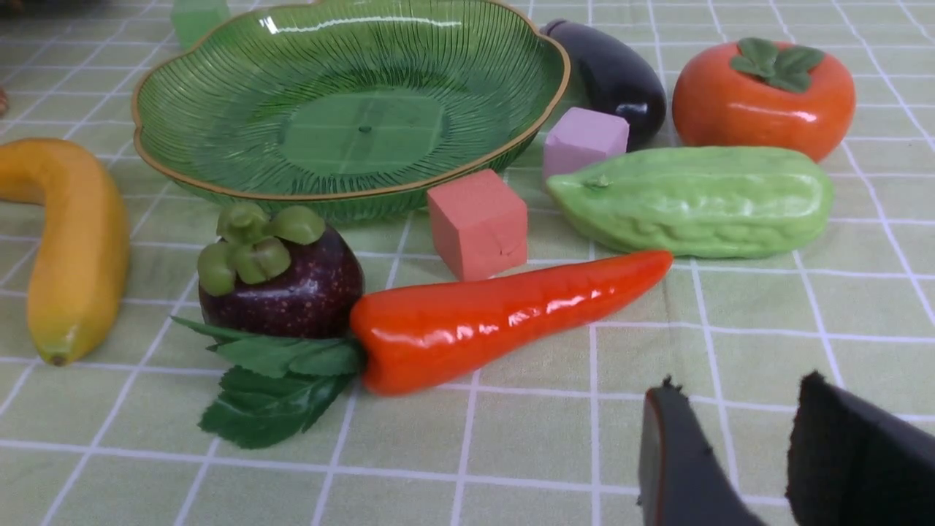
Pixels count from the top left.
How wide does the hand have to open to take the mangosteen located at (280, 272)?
6.4 centimetres.
